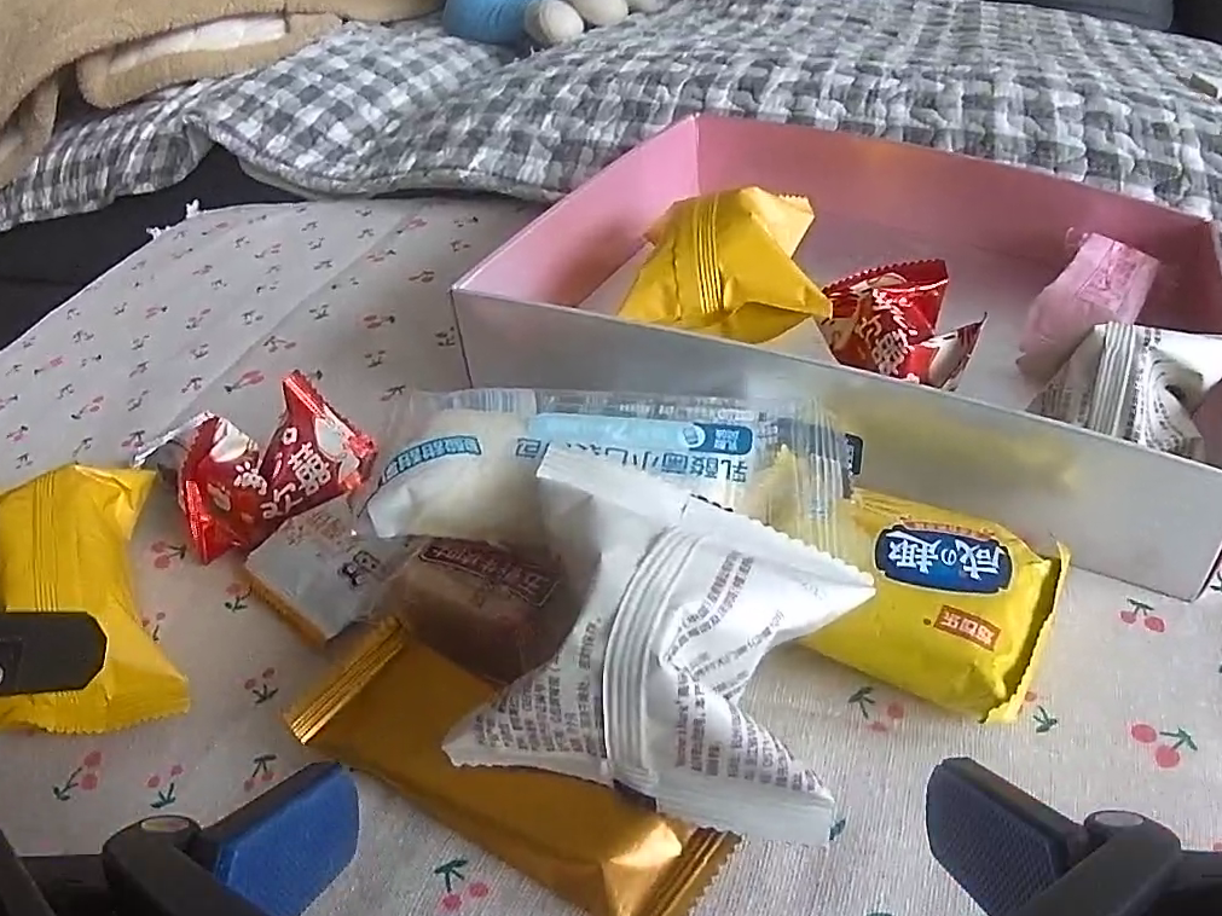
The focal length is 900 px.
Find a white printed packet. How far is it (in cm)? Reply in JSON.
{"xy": [693, 585], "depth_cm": 16.6}
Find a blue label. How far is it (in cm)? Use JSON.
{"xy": [927, 558], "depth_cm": 21.1}
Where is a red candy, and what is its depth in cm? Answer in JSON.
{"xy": [236, 493], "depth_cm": 26.1}
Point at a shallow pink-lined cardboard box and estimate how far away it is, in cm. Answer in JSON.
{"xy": [1148, 520], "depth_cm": 21.8}
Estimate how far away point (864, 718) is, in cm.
20.7
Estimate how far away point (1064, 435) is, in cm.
21.6
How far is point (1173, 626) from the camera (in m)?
0.220
